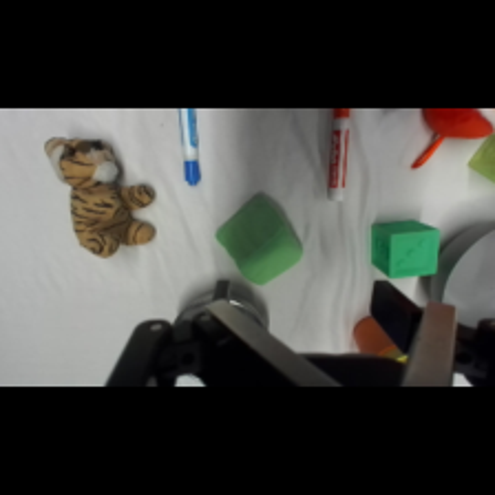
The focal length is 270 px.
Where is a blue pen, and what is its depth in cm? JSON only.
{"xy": [191, 146], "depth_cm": 31.5}
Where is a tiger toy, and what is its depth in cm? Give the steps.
Location: (100, 195)
Edges: (88, 139), (126, 243)
Apparent size = √((126 − 88)² + (243 − 139)²) = 111 px
Actual size ≈ 12.5 cm
Distance = focal length × actual size ÷ apparent size = 270 × 12.5 ÷ 111 = 30.4 cm
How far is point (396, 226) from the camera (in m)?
0.330
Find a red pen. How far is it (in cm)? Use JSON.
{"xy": [336, 153], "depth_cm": 31.2}
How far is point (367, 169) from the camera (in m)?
0.331
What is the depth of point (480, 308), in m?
0.371
